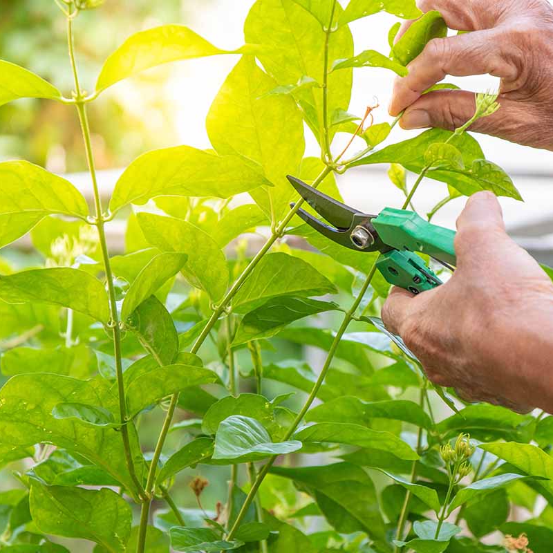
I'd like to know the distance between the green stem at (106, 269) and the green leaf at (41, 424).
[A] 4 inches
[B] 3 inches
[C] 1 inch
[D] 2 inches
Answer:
A
